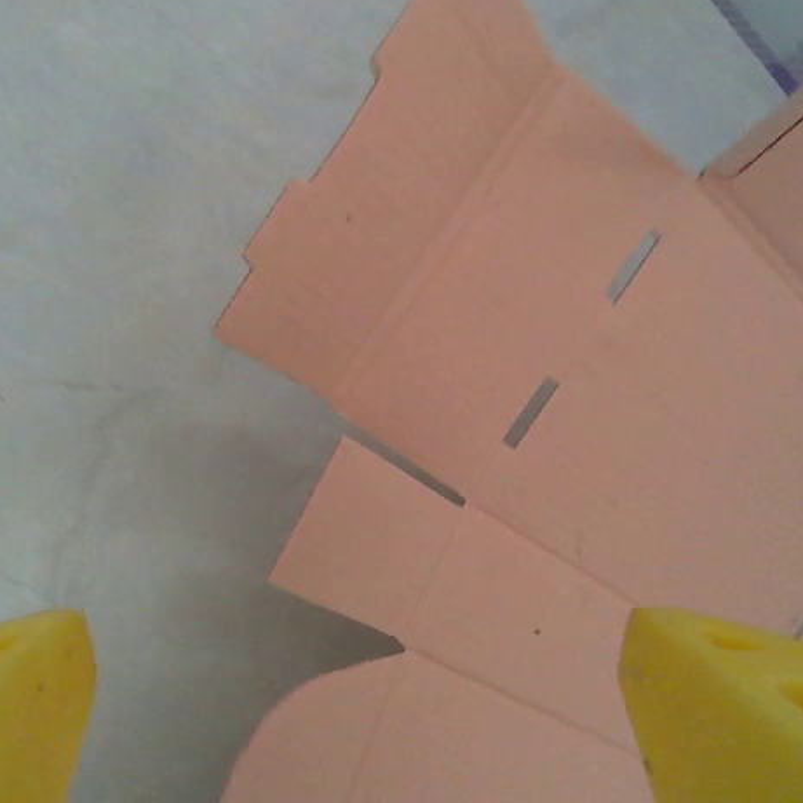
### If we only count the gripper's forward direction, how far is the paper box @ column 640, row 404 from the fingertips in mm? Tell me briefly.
Around 92 millimetres forward.

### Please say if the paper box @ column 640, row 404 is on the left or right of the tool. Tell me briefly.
The answer is right.

